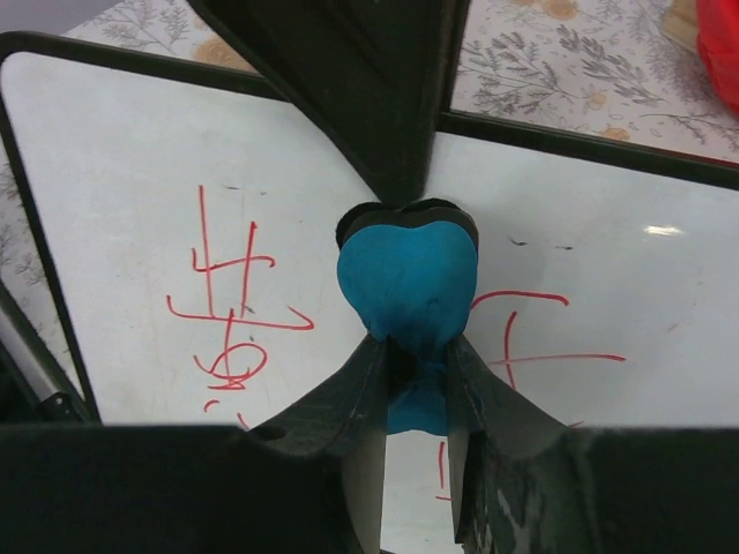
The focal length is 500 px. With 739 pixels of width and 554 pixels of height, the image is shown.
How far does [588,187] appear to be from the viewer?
13.3 centimetres

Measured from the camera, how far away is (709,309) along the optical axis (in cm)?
14.4

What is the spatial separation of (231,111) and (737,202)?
5.74 inches

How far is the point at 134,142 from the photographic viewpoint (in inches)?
6.79

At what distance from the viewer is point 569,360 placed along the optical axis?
0.545ft

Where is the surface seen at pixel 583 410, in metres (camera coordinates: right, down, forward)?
(0.079, 0.049, 0.176)

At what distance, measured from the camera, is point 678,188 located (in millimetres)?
126

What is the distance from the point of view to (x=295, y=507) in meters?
0.046

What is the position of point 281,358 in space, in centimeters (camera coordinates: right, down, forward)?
(-3.4, 3.2, 19.9)

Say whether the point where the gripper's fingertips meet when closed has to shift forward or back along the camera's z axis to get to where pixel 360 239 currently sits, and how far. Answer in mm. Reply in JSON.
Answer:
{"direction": "back", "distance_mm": 24}

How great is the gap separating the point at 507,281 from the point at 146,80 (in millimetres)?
128

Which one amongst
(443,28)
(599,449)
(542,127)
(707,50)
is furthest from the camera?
(707,50)

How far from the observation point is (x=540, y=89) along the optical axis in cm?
38.0

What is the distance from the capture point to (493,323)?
0.165 metres

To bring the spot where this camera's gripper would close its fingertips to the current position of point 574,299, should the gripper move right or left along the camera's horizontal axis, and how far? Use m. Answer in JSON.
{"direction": "right", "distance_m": 0.051}

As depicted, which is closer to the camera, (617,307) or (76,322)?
(617,307)

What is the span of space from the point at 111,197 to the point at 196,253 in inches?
1.38

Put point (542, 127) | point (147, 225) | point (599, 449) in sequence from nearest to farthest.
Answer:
point (599, 449) → point (542, 127) → point (147, 225)

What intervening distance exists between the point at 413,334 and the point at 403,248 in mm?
23

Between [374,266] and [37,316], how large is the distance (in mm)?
306

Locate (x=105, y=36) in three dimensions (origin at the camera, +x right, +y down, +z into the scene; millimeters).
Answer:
(-222, -204, 448)

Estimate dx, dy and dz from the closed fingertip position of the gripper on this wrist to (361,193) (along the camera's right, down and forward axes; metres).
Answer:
(-0.016, -0.045, 0.007)

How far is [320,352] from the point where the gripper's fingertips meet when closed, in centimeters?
5.5

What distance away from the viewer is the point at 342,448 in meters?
0.066

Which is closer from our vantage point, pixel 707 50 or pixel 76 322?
pixel 76 322

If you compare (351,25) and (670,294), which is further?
(670,294)

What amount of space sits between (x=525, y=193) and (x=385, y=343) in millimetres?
59
